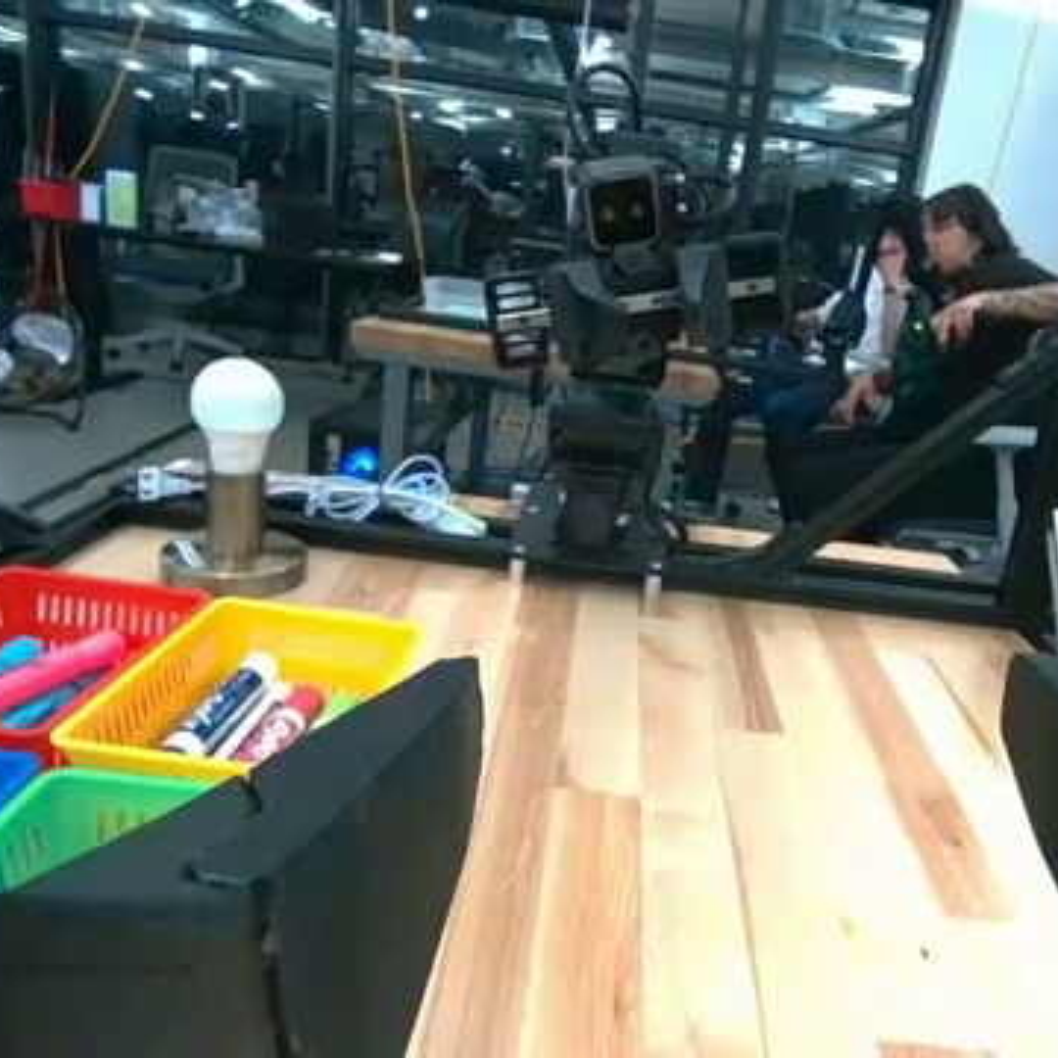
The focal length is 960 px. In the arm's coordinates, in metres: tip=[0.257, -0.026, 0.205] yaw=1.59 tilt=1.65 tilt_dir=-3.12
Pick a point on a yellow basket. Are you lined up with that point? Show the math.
Yellow basket: pixel (257, 706)
Where the gripper would land, going straight down: below the image
Offset right in the image ≈ -0.199 m
Offset up in the image ≈ 0.335 m
Image right, in the arm's axes = (cos(yaw), sin(yaw)) = (cos(1.59), sin(1.59)) = (-0.019, 1.000)
Image up, in the arm's axes = (-sin(yaw), cos(yaw)) = (-1.000, -0.019)
Move = offset right × image right + offset up × image up = -0.199 × (-0.019, 1.000) + 0.335 × (-1.000, -0.019) = (-0.331, -0.205) m
Target = tip + move = (0.257, -0.026) + (-0.331, -0.205) = (-0.074, -0.231) m
Distance to move = √((-0.331)² + (-0.205)²) = 0.389 m
Lined up (within 0.02 m)? 0.389 ≥ 0.02, so no
